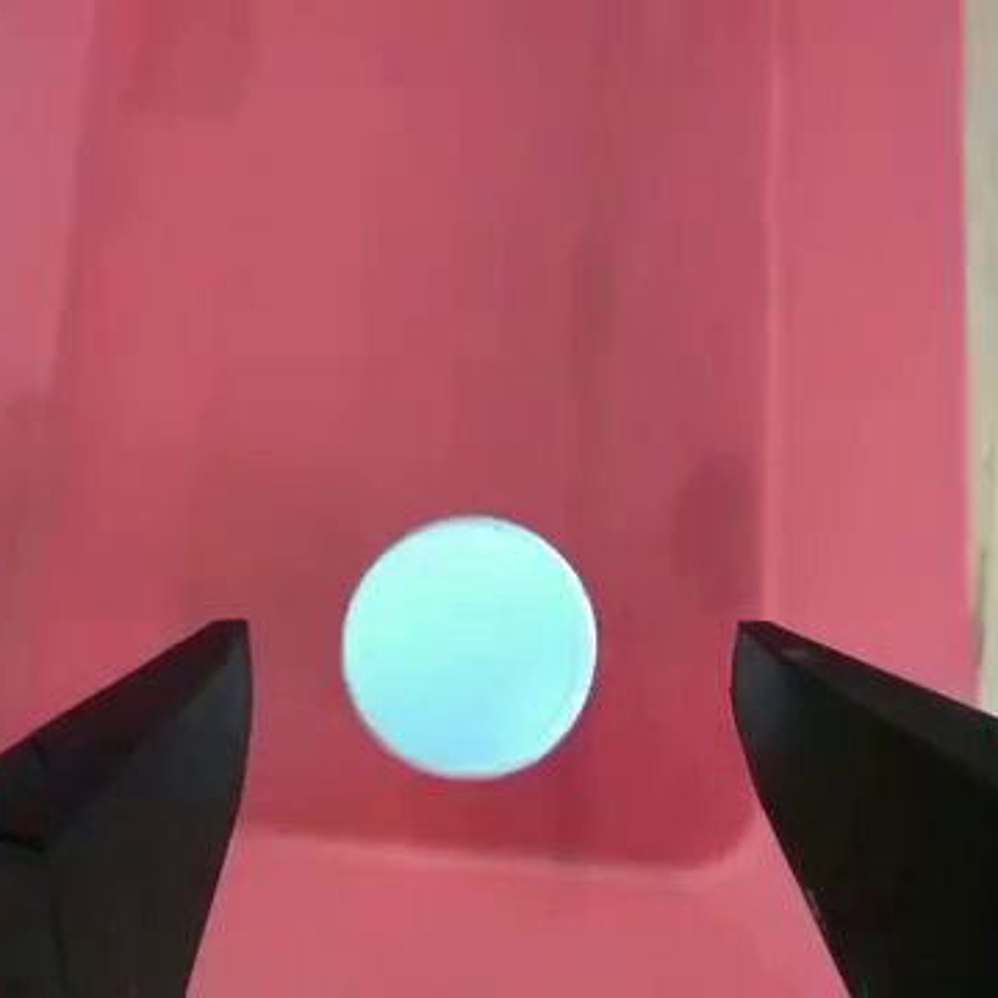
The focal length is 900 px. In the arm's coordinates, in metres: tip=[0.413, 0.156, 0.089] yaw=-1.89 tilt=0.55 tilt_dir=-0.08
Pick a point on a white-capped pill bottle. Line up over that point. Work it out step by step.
White-capped pill bottle: at (469, 644)
Where the gripper would land: (514, 654)
Offset right in the picture ≈ -0.006 m
Offset up in the picture ≈ 0.001 m
Picture right, in the arm's axes = (cos(yaw), sin(yaw)) = (cos(-1.89), sin(-1.89)) = (-0.314, -0.949)
Picture up, in the arm's axes = (-sin(yaw), cos(yaw)) = (0.949, -0.314)
Move = offset right × picture right + offset up × picture up = -0.006 × (-0.314, -0.949) + 0.001 × (0.949, -0.314) = (0.003, 0.005) m
New position = tip + move = (0.413, 0.156) + (0.003, 0.005) = (0.416, 0.161) m
Distance to move = √(0.003² + 0.005²) = 0.006 m
Lined up before moving (within 0.02 m)? 0.006 < 0.02, so yes
